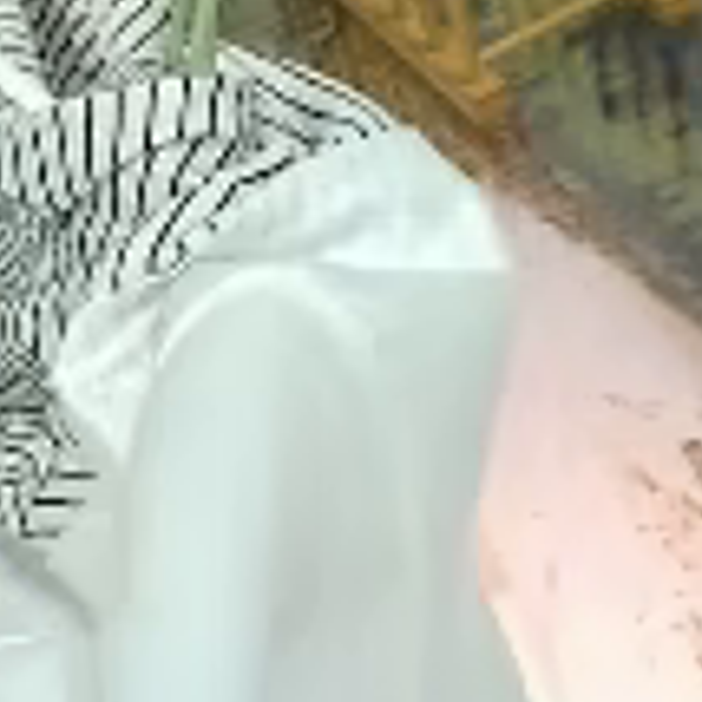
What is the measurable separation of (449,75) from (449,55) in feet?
0.056

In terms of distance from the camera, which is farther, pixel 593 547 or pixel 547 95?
pixel 547 95

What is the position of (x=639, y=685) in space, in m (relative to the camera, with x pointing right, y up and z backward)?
(0.097, -0.112, -0.507)

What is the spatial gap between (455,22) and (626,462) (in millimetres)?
353

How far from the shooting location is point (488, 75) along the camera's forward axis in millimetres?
814

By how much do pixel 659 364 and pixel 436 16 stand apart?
1.040 ft

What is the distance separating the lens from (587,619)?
1.753 ft

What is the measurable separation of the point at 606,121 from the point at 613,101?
15mm

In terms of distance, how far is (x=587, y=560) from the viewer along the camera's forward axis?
0.554 meters

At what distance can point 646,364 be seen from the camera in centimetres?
62.6

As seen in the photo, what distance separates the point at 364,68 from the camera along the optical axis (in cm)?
85.4

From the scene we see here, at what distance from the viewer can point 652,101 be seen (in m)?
0.764

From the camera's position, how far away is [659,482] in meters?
0.574

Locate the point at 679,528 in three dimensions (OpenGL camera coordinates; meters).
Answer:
(0.117, -0.064, -0.555)

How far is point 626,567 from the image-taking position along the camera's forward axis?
0.547 metres

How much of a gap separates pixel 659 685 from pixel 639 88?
1.188ft

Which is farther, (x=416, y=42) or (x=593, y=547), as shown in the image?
(x=416, y=42)

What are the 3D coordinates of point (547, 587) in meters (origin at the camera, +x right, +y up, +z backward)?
(0.071, -0.085, -0.549)

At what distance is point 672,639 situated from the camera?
520 mm

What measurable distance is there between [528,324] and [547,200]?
8.5 cm
